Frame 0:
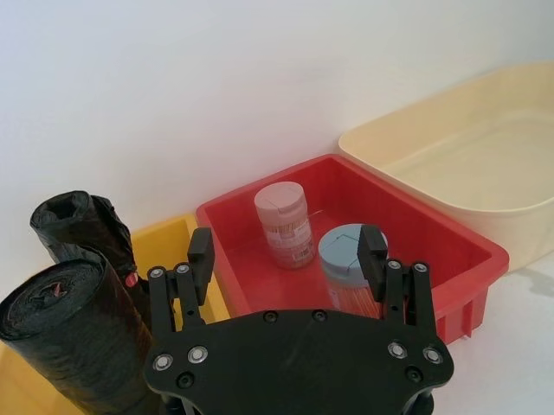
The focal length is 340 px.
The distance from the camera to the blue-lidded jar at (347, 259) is 24.1 centimetres.
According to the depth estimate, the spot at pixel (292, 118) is 41.6 centimetres from the camera.
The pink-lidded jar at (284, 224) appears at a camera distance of 33.5 centimetres.
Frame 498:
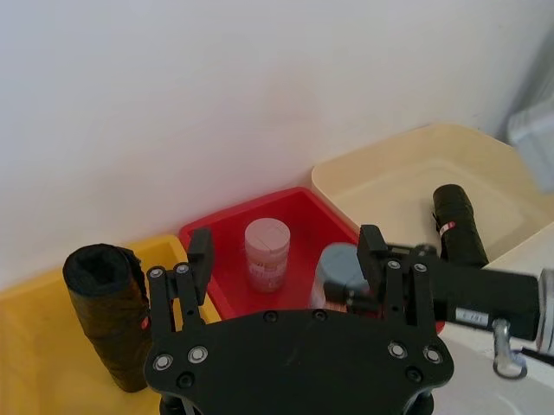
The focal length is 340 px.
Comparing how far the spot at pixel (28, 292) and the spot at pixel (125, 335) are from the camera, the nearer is the spot at pixel (125, 335).
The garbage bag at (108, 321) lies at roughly 24.0 centimetres from the camera.
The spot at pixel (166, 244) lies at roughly 38.4 centimetres from the camera.
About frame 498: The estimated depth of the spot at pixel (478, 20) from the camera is 51.8 centimetres.
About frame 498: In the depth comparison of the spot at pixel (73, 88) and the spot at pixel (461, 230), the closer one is the spot at pixel (73, 88).
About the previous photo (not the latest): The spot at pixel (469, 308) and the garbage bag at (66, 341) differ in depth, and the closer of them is the garbage bag at (66, 341).
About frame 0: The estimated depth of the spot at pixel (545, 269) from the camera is 30.2 centimetres.
